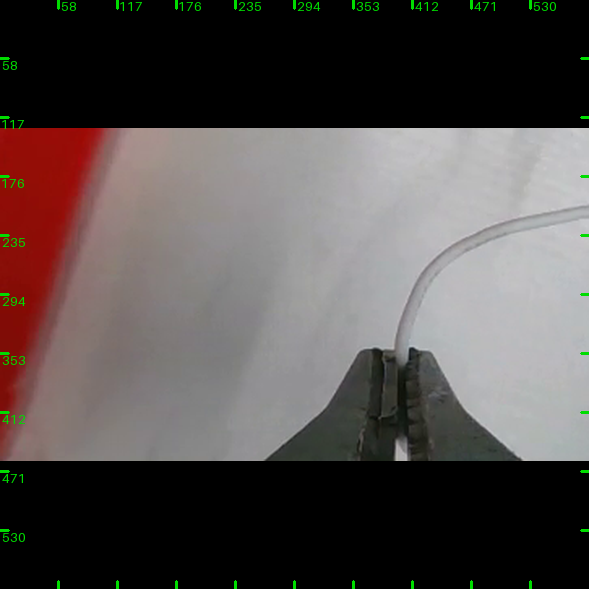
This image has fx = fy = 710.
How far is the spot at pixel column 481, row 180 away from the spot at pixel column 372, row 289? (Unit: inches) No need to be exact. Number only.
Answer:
2
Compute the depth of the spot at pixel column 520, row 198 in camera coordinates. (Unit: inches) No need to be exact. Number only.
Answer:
9
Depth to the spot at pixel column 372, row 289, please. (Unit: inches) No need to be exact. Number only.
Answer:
9
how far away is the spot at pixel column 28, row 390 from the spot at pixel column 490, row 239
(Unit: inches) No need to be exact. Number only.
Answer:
6
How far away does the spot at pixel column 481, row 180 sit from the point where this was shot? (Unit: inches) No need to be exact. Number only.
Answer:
9
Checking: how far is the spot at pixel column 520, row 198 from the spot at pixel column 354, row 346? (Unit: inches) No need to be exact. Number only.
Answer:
3
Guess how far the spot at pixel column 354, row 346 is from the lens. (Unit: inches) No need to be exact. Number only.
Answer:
9
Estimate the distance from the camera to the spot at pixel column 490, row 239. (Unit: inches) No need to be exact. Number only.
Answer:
9
